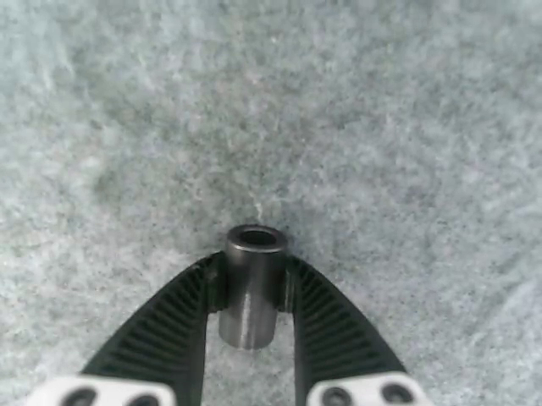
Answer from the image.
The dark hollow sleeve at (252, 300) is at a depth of 4.4in.
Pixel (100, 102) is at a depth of 4.4in.
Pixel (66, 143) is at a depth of 4.6in.
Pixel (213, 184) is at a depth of 4.7in.
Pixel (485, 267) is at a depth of 4.9in.
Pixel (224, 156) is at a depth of 4.6in.
